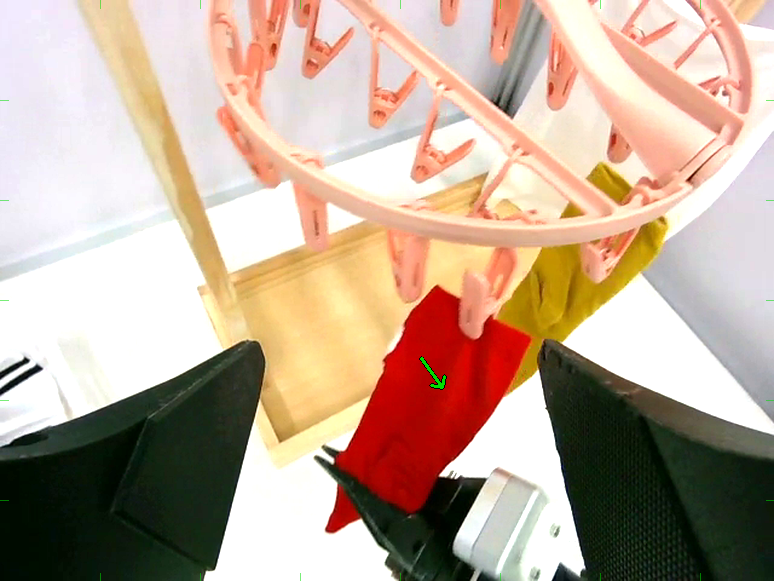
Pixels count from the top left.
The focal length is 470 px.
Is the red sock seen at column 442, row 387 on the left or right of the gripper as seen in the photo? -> Right
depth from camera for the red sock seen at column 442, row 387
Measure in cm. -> ~26.7 cm
